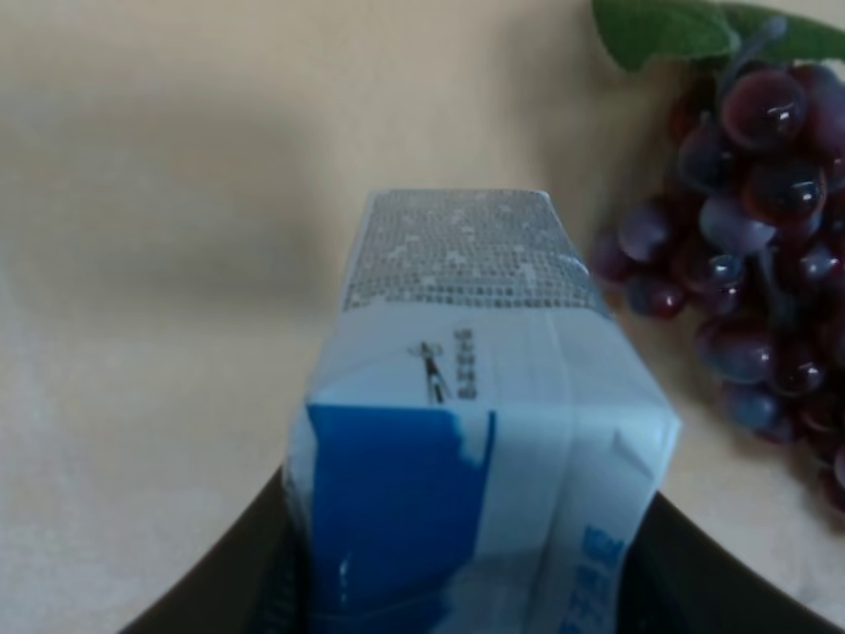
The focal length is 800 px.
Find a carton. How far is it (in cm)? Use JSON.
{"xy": [482, 437], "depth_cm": 7.5}
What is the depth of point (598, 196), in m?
0.263
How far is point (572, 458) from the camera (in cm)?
7.7
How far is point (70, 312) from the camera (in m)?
0.257
